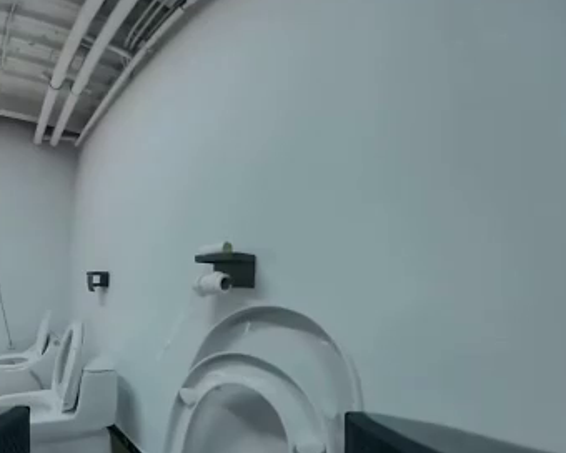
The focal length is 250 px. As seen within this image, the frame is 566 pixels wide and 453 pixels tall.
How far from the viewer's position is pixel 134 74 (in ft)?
4.97

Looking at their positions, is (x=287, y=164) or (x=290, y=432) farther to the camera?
(x=287, y=164)

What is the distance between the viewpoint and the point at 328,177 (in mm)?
682

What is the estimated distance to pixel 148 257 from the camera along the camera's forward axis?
3.390ft

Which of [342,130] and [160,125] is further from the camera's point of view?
[160,125]

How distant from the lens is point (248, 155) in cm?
83.1

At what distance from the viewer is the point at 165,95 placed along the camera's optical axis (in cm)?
120.7

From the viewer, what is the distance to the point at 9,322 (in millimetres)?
1171

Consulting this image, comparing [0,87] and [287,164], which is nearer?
[287,164]

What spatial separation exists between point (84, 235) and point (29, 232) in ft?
2.22

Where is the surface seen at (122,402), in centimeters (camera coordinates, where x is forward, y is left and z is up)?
(96.7, 83.8, -97.9)

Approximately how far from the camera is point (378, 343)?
1.743 feet

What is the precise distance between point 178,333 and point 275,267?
0.49 m

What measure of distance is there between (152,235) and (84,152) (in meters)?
1.74

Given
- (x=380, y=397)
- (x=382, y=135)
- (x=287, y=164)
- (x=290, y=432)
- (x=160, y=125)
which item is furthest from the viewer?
(x=160, y=125)

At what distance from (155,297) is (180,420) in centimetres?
69.2

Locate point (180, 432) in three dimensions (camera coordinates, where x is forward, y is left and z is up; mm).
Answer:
(362, 173, -407)

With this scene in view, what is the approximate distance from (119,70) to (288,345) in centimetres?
239.4

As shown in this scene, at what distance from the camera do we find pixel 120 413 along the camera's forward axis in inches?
37.87

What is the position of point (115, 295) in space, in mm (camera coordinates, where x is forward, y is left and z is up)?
(1164, 932, -368)

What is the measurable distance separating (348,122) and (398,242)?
0.32 m

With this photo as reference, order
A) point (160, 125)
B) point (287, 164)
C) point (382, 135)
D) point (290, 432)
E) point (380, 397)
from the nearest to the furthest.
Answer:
point (290, 432)
point (380, 397)
point (382, 135)
point (287, 164)
point (160, 125)

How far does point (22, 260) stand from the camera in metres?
1.41
